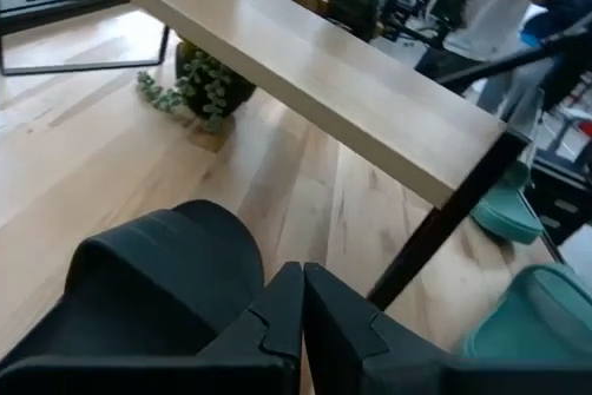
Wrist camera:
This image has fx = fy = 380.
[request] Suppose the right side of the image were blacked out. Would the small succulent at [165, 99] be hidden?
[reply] no
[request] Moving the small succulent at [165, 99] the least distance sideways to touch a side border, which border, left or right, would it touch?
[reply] left
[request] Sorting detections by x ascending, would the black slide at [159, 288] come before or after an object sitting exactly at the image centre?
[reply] before
